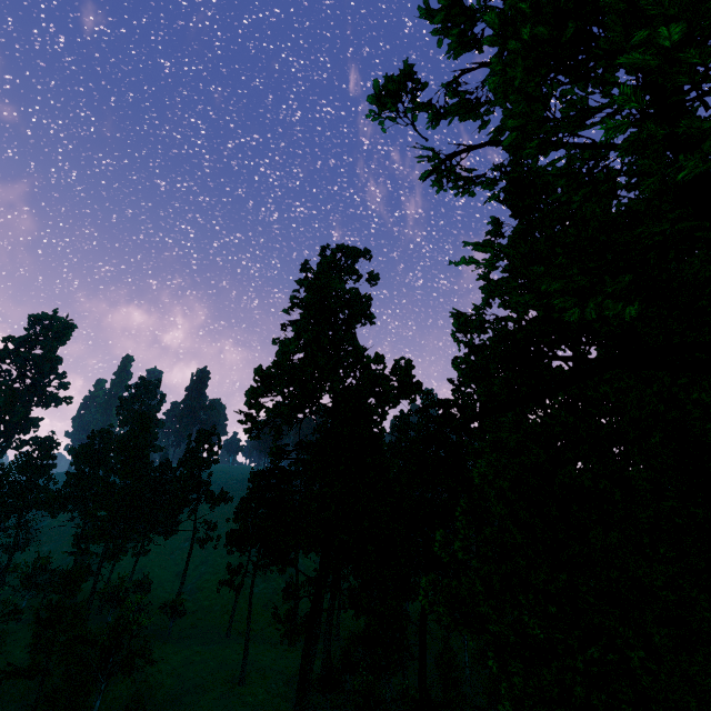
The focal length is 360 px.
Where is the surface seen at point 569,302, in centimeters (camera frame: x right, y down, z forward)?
(343, -85, 570)

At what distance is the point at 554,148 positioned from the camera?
7.84 m

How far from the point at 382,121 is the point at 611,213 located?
990cm

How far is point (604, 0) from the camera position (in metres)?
4.62

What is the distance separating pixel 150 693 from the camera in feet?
128

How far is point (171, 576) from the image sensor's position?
73.6m

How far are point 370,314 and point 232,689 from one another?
45.6m

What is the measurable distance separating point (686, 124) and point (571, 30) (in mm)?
3364

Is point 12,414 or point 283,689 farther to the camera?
point 12,414

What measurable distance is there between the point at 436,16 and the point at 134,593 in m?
80.2

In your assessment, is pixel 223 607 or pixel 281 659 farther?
pixel 223 607

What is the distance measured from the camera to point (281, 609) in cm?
6325

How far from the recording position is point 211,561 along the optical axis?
78125mm

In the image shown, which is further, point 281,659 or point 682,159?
point 281,659

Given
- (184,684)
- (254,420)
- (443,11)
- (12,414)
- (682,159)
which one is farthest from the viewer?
(12,414)

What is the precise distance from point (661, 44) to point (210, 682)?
5766cm

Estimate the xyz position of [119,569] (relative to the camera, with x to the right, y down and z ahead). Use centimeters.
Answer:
(-4943, 4478, 7444)

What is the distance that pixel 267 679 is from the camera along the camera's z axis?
41.8 meters

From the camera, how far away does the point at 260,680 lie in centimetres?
4144

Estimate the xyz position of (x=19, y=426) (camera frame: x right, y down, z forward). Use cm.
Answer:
(-7143, 1499, 7556)

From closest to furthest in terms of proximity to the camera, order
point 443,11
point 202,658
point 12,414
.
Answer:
point 443,11
point 202,658
point 12,414

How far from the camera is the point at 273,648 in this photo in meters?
51.2

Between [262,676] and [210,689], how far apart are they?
236 inches
